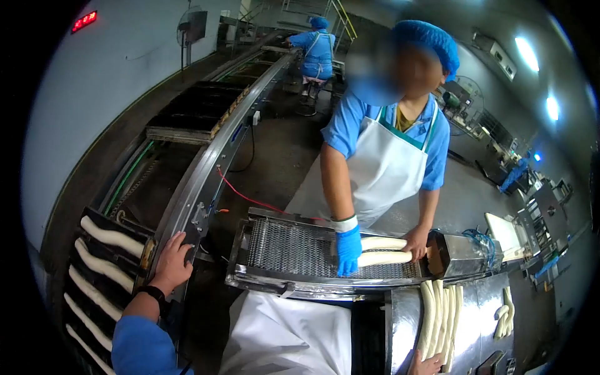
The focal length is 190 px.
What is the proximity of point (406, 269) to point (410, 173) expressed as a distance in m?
0.38

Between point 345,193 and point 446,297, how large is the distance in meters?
0.61

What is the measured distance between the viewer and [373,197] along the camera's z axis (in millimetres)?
639

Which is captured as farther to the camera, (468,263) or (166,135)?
(166,135)

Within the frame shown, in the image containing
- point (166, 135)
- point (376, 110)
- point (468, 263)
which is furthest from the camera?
point (166, 135)

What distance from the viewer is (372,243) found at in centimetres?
68.6

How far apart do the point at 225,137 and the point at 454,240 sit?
3.591 feet

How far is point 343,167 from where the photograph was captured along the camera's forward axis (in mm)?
536

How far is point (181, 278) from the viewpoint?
1.346ft

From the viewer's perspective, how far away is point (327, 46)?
2059 mm

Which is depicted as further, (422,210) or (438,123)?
(422,210)

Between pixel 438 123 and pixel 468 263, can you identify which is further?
pixel 468 263

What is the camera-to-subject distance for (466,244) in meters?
0.63

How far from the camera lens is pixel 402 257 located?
0.63 metres

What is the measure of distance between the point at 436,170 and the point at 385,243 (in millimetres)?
342

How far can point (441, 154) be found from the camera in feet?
1.87

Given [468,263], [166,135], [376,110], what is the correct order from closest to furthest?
[376,110] → [468,263] → [166,135]

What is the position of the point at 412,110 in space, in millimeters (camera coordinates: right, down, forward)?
(300, -240, 492)

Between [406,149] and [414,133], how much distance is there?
5.7 centimetres

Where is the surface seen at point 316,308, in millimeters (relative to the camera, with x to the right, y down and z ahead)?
(10, 454, 635)

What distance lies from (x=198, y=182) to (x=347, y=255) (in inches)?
21.65

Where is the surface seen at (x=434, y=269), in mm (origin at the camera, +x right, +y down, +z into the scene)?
(490, 322, 615)

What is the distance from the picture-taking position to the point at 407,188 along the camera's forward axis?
0.60 meters
